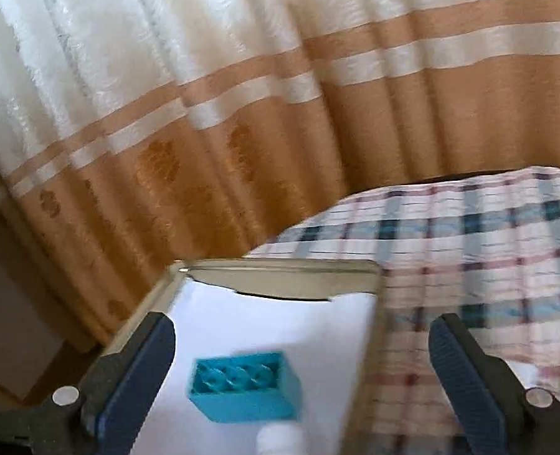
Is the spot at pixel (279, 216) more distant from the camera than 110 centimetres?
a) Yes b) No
b) No
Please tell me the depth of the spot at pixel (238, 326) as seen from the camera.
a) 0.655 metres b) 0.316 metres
b) 0.316 metres
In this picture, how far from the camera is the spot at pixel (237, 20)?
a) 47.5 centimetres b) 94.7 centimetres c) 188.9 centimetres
a) 47.5 centimetres
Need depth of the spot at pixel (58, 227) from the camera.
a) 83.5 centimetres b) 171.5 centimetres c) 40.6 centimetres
a) 83.5 centimetres
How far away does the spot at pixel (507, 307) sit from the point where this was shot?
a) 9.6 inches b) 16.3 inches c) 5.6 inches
a) 9.6 inches
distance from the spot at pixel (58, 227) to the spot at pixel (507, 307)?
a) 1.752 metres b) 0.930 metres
b) 0.930 metres
